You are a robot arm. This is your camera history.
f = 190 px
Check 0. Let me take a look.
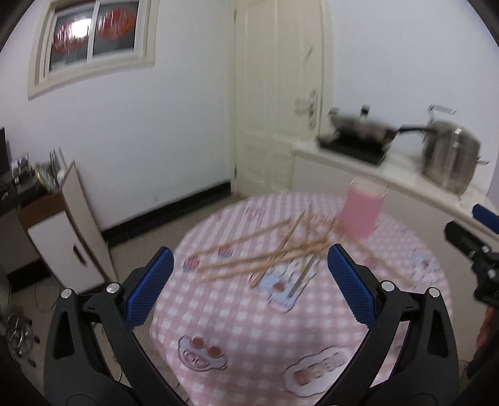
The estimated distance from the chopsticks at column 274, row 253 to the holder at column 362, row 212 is 18.8 centimeters.
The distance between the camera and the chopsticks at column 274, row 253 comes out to 33.4 centimeters.
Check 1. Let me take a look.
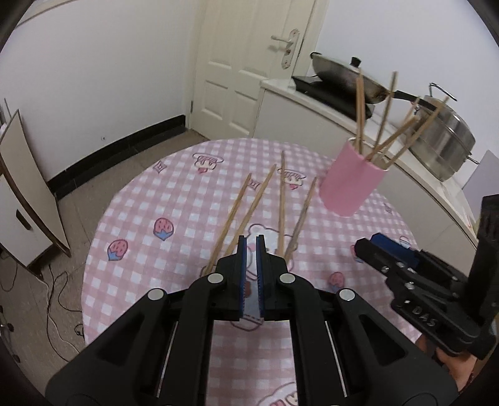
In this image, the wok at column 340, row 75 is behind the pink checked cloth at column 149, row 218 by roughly 26.3 centimeters.
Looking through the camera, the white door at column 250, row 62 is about 101.7 centimeters away.
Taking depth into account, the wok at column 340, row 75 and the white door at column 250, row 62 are 74.9 centimeters apart.
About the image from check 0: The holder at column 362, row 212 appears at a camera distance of 33.1 centimeters.
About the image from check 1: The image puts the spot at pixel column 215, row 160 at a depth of 32.6 centimeters.
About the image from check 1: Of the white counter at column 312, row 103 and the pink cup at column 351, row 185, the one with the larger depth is the white counter.
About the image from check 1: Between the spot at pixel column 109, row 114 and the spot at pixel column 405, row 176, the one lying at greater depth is the spot at pixel column 109, row 114.
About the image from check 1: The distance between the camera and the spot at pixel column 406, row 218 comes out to 45.1 centimeters.
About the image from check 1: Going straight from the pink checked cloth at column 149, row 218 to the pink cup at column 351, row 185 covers 28.3 centimeters.
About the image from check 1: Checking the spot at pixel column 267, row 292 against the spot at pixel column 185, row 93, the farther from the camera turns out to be the spot at pixel column 185, row 93.
